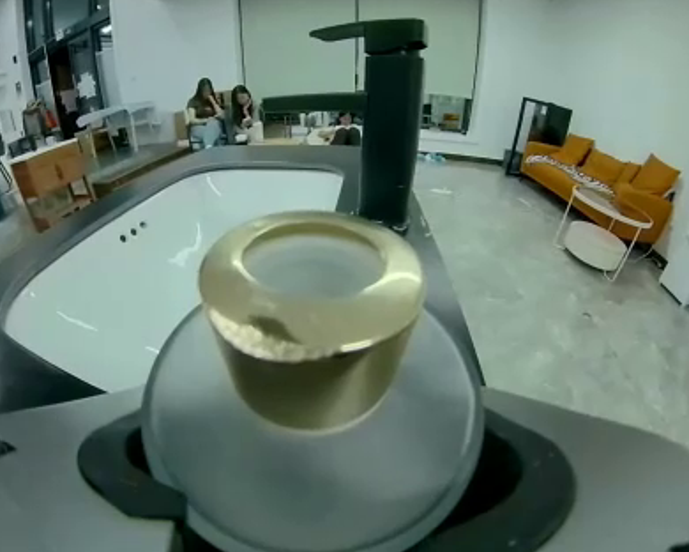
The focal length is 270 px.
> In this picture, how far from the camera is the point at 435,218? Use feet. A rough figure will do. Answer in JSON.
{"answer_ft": 7}
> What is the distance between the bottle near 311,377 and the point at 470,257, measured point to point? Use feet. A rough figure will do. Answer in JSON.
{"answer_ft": 6}
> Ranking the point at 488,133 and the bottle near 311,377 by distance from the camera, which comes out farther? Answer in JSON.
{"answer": "point at 488,133"}
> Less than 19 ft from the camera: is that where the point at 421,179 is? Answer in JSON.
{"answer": true}
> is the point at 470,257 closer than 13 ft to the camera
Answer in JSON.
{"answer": true}
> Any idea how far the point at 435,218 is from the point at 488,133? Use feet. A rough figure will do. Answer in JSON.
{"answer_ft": 8}
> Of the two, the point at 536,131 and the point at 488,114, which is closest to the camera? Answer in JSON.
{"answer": "point at 536,131"}
